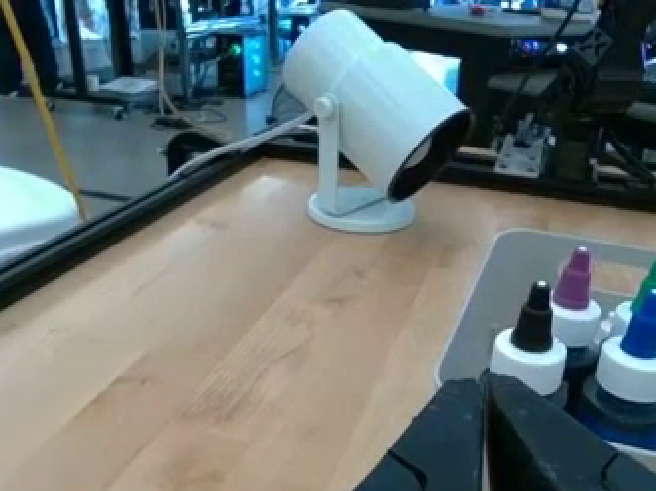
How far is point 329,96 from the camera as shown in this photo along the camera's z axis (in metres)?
0.554

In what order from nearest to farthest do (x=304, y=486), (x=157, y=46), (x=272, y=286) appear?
(x=304, y=486) < (x=272, y=286) < (x=157, y=46)

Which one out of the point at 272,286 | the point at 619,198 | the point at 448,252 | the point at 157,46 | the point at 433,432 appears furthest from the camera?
the point at 157,46

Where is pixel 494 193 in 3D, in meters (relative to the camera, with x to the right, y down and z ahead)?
(0.188, -0.059, 0.710)

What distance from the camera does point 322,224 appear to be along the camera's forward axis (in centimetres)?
60.3

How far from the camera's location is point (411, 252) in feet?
1.811

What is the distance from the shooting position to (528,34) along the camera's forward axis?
109.6 cm

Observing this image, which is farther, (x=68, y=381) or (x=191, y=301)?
(x=191, y=301)

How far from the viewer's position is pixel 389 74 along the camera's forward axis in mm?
548

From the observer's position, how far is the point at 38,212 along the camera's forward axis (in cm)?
123.5

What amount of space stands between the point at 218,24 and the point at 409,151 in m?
3.855

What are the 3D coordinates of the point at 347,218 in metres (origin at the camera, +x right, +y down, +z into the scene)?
(0.020, -0.024, 0.594)

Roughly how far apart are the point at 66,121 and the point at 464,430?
4052mm

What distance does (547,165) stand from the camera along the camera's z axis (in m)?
0.722

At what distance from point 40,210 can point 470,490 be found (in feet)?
4.252

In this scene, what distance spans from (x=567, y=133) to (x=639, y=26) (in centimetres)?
13.3

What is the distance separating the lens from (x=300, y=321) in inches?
17.41

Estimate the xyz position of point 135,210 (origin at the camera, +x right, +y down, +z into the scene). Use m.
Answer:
(-0.164, -0.029, 0.588)

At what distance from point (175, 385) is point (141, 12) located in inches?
167.38

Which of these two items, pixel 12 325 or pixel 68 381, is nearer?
pixel 68 381

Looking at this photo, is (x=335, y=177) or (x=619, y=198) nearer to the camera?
(x=335, y=177)

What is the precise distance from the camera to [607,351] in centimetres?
24.2
